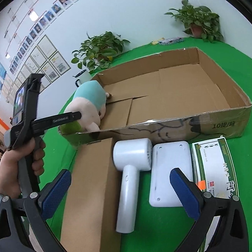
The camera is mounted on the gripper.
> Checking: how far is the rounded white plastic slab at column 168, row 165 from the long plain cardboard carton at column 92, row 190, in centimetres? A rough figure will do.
13
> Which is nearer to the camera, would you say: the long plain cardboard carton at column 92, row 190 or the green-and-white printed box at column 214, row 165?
green-and-white printed box
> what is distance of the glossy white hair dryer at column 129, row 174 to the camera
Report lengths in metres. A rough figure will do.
0.18
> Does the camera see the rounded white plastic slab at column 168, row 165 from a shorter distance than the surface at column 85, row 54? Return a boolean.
True
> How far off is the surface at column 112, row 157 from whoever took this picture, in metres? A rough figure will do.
0.20
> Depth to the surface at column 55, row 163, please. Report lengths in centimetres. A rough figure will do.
34
